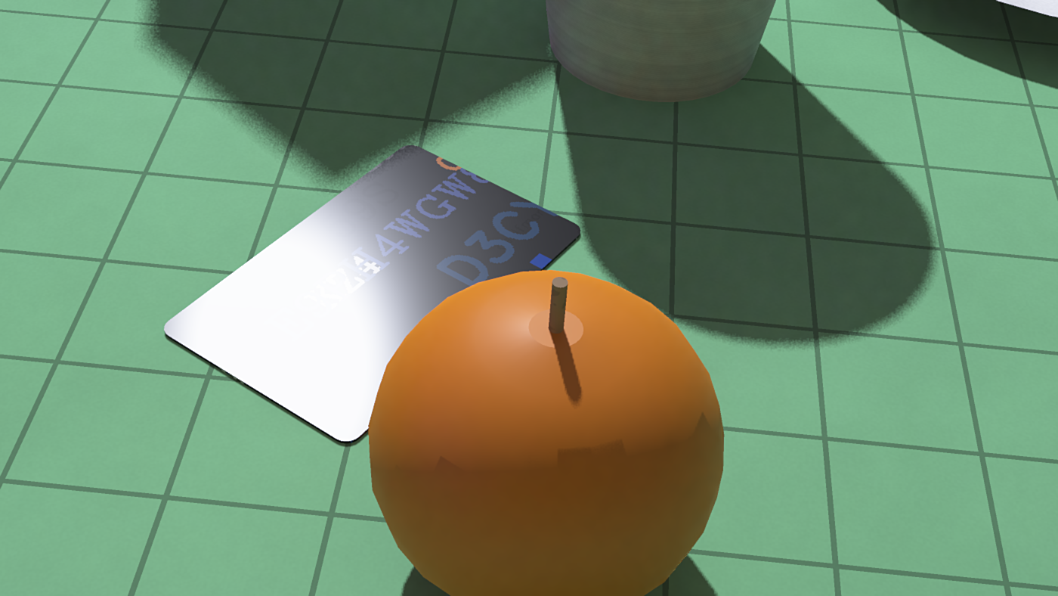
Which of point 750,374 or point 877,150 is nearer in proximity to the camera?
point 750,374

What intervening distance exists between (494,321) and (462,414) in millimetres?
18

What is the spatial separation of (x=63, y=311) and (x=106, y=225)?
0.03m

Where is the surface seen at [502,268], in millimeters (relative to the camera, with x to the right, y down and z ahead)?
(-6, -7, 324)

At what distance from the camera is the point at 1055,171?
0.36 meters

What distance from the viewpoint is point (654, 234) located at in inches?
13.25

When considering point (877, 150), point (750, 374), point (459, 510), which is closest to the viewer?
point (459, 510)

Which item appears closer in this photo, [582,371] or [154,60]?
[582,371]

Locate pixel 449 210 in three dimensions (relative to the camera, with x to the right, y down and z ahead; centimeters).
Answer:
(-1.9, -2.1, 33.8)

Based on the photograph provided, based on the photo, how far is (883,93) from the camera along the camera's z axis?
38.5 centimetres

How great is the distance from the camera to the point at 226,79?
374mm

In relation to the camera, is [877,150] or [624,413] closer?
[624,413]

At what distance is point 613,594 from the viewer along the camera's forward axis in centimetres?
23.0

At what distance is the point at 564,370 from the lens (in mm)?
223

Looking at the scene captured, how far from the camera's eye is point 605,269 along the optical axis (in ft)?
1.07

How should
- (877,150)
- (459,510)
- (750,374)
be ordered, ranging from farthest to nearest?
1. (877,150)
2. (750,374)
3. (459,510)

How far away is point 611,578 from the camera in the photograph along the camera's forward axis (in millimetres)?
227

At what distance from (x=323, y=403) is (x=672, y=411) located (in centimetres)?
9.2

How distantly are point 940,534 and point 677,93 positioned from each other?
0.15 meters

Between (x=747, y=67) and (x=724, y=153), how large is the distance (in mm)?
36

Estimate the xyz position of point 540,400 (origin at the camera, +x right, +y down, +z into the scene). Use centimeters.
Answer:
(0.2, 1.6, 22.0)

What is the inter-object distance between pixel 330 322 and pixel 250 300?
0.02m

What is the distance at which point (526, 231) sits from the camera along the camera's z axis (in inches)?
13.14
